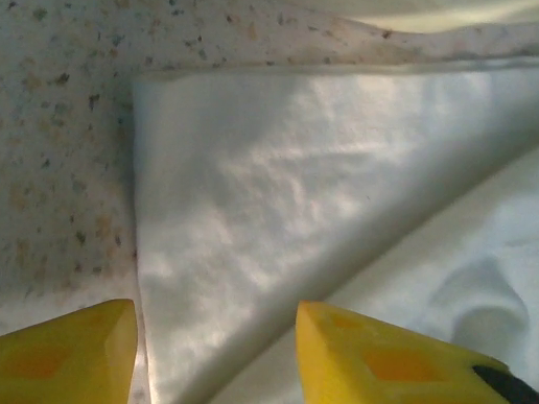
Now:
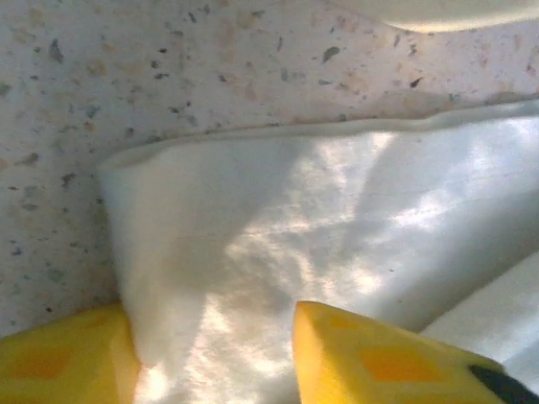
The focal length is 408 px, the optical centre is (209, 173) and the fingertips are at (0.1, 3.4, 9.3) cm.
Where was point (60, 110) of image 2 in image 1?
[89, 36]
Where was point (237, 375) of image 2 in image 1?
[236, 283]
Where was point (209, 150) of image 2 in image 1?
[223, 79]
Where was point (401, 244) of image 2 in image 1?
[376, 175]
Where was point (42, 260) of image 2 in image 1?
[68, 173]
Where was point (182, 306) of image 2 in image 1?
[190, 217]
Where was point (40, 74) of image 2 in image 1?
[73, 3]
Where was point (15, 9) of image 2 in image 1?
out of view
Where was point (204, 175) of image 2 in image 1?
[213, 103]
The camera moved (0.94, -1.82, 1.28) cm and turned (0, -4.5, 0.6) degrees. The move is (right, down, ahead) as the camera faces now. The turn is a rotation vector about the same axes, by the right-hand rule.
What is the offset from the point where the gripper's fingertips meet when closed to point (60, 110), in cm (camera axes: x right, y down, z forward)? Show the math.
Match in image 1: (89, 36)
Lens distortion: small
With the camera's turn undone = (89, 36) rotated by (0, 4.5, -0.6) degrees = (122, 40)
Shift in y = 40 - 110 = -70 px
Pixels from centre = 40 - 173 = -133 px
Depth = (focal length × move down - pixels from centre × move ahead) / shift = (408 × (-1.82) - (-133) × 1.28) / (-70) = (-742.56 - (-170.24)) / (-70) = -572.32 / (-70) = 8.2 cm
Right of the camera = (x - centre x) × depth / focal length = (60 - 209) × 8.2 / 408 = -3.0 cm
Down from the camera = (y - centre y) × depth / focal length = (110 - 173) × 8.2 / 408 = -1.3 cm
Offset = (right, down, depth) - fingertips = (-3.0, -1.3, 8.2) - (0.1, 3.4, 9.3) = (-3.1, -4.7, -1.1) cm
Between the fingers? no
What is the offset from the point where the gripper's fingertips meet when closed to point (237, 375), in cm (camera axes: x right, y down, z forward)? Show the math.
Match in image 1: (236, 283)
Lens distortion: small
With the camera's turn undone = (236, 283) rotated by (0, 4.5, -0.6) degrees = (270, 283)
Shift in y = 283 - 375 = -92 px
Pixels from centre = 283 - 173 = 110 px
Depth = (focal length × move down - pixels from centre × move ahead) / shift = (408 × (-1.82) - 110 × 1.28) / (-92) = (-742.56 - 140.8) / (-92) = -883.36 / (-92) = 9.6 cm
Right of the camera = (x - centre x) × depth / focal length = (237 - 209) × 9.6 / 408 = 0.7 cm
Down from the camera = (y - centre y) × depth / focal length = (375 - 173) × 9.6 / 408 = 4.8 cm
Offset = (right, down, depth) - fingertips = (0.7, 4.8, 9.6) - (0.1, 3.4, 9.3) = (0.6, 1.4, 0.3) cm
Between the fingers? maybe
